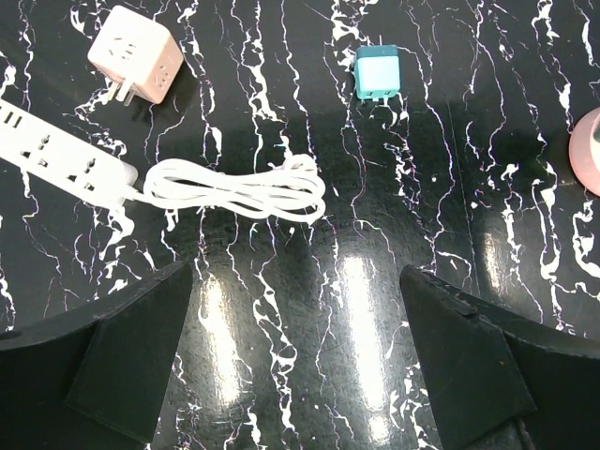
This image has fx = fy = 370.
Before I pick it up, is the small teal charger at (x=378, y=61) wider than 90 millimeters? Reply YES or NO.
NO
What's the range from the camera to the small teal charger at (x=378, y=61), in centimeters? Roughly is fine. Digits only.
36
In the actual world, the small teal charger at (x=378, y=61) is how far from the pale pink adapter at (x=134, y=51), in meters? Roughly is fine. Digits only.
0.23
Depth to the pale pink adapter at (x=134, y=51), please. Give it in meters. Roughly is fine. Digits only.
0.32
